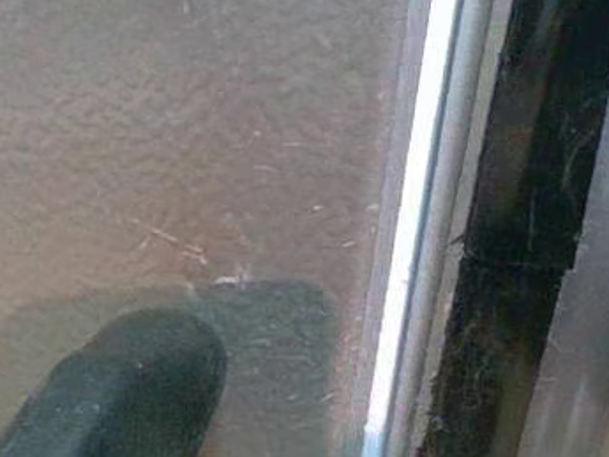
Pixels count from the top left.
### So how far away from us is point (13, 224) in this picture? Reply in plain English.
11.0 centimeters from the camera.

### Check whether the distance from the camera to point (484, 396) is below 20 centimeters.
Yes.

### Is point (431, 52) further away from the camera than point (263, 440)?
No.

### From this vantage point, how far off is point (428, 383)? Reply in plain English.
Estimated at 9.5 centimeters.

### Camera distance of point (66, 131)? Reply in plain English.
I'd say 10.1 centimeters.

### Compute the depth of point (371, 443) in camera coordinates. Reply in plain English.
Estimated at 10.2 centimeters.

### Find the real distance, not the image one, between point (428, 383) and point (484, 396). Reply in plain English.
About 0.8 centimeters, straight-line.

